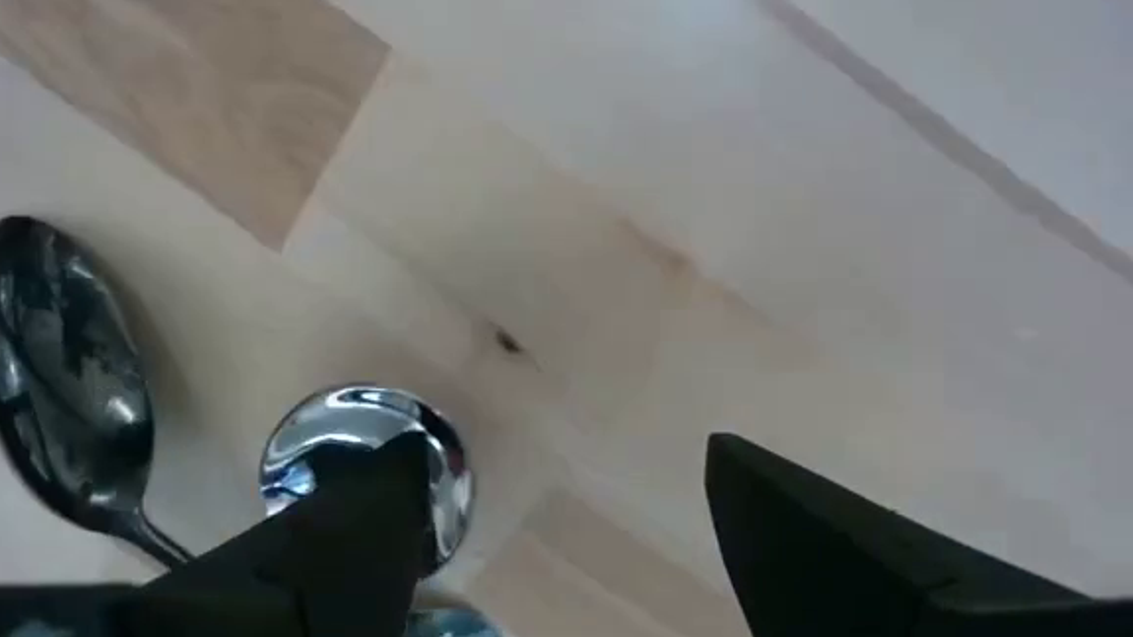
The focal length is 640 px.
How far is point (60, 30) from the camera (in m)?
0.13
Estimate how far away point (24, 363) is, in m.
0.13
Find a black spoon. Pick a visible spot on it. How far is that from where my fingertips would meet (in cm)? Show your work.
Where the fingertips would meet: pixel (572, 462), depth ≈ 10.9 cm
Black spoon: pixel (62, 387), depth ≈ 13.1 cm
Ahead = object depth − fingertip depth = 13.1 − 10.9 = 2.2 cm
Right of the fingertips ≈ -10.3 cm
Down from the fingertips ≈ -1.2 cm
Total distance = √(ahead² + right² + down²) = √(2.2² + (-10.3)² + (-1.2)²) = 10.6 cm
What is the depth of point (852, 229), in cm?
11.5
